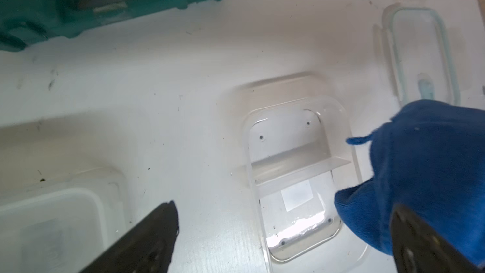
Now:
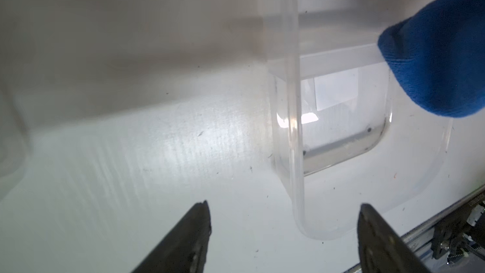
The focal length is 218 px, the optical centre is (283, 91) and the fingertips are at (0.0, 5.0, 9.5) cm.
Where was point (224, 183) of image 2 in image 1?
[232, 270]
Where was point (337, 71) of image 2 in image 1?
[295, 184]
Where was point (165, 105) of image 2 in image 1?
[200, 220]
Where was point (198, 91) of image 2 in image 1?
[215, 209]
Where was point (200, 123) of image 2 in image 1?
[217, 229]
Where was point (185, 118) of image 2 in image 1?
[209, 227]
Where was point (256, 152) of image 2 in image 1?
[251, 244]
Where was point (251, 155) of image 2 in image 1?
[247, 247]
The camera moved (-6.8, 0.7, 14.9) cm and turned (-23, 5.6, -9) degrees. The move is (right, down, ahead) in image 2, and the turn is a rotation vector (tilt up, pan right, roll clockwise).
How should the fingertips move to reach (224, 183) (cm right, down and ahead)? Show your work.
Same point in image 1: (232, 270)
Lens distortion: small, but non-square pixels can throw off triangulation
Depth ≈ 16.6 cm
Right of the camera ≈ -4.5 cm
Down from the camera ≈ 6.6 cm
From the fingertips = (right, down, depth) - fingertips = (-4.5, 6.6, 16.6) - (0.0, 5.0, 9.5) = (-4.5, 1.6, 7.1) cm
Between the fingers? no
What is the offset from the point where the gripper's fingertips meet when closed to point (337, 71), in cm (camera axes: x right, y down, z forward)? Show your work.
Same point in image 1: (295, 184)
Lens distortion: small
Without the rotation = (295, 184) rotated by (23, -5.6, 9) degrees = (266, 91)
Shift in x = 266 - 337 = -71 px
Pixels from centre = 266 - 283 = -17 px
Depth = (focal length * move right - pixels from centre * move ahead) / shift = (218 * (-6.8) - (-17) * 14.9) / (-71) = (-1482.4 - (-253.3)) / (-71) = -1229.1 / (-71) = 17.3 cm
Right of the camera = (x - centre x) * depth / focal length = (337 - 283) * 17.3 / 218 = 4.3 cm
Down from the camera = (y - centre y) * depth / focal length = (71 - 91) * 17.3 / 218 = -1.6 cm
From the fingertips = (right, down, depth) - fingertips = (4.3, -1.6, 17.3) - (0.0, 5.0, 9.5) = (4.3, -6.6, 7.8) cm
Between the fingers? no
